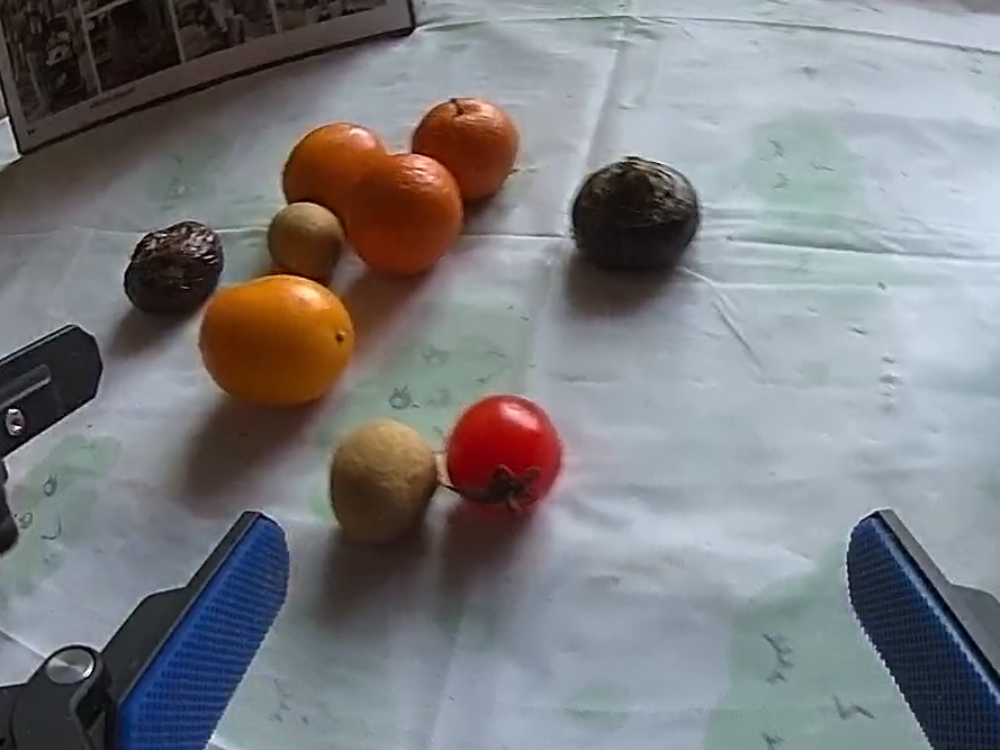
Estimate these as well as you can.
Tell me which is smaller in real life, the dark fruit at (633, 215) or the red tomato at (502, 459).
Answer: the red tomato
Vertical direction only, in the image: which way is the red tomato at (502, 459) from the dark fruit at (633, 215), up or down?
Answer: down
